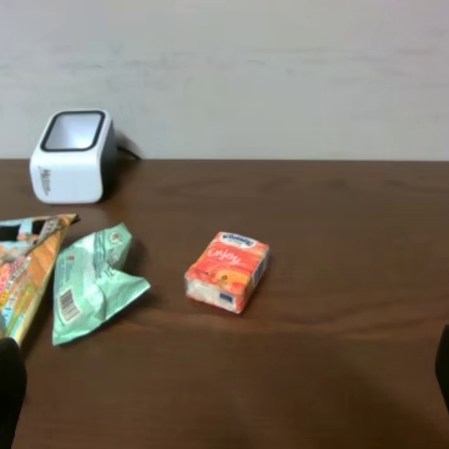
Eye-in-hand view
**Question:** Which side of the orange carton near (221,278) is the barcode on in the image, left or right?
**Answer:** Left.

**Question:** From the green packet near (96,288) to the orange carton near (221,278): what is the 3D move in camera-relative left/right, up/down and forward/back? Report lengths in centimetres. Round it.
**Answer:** Right by 10 cm / up by 1 cm / forward by 2 cm.

